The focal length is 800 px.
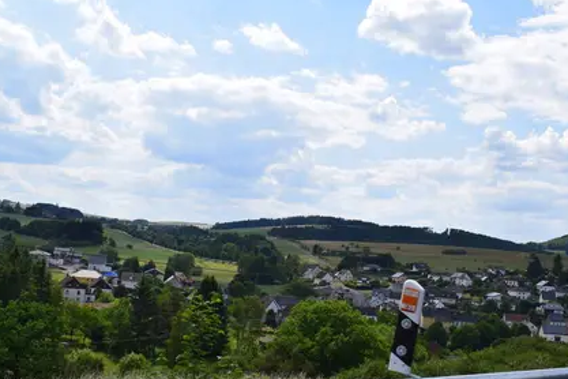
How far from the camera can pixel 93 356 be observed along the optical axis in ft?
243

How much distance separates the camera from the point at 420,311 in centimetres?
571

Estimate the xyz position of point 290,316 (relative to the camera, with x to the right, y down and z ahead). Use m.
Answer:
(0.50, 9.34, 58.34)

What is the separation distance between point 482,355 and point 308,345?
2187 cm

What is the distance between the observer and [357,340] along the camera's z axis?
54.1 m

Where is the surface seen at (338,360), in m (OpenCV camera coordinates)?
(3.74, 11.74, 54.57)

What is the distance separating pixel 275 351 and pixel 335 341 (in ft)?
14.3

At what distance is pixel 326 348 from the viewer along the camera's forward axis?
5410 cm

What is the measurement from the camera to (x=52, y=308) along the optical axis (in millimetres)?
64140

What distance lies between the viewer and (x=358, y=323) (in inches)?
2206

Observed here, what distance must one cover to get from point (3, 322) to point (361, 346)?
2647 cm

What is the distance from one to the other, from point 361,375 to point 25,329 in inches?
1720

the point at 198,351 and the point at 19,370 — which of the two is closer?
the point at 198,351

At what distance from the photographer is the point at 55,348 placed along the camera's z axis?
60.3m

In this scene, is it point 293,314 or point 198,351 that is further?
point 293,314

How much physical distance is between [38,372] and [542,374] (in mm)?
54813

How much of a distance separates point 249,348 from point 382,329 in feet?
105

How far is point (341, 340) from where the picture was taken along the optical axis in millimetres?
53710

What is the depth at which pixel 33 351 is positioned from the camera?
59.3 metres

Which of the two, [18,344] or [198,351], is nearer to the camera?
[198,351]

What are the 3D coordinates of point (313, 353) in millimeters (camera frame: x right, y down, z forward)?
(2036, 11161, 54064)
